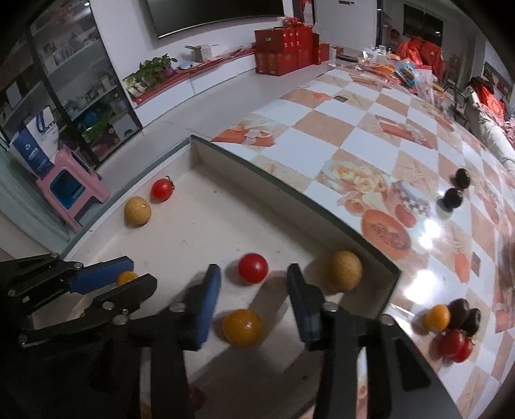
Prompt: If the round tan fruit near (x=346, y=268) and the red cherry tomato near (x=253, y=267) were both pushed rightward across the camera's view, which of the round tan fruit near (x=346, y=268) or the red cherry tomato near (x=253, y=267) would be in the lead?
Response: the round tan fruit

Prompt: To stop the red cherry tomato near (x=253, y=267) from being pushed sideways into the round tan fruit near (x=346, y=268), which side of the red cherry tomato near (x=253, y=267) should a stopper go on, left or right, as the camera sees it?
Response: right

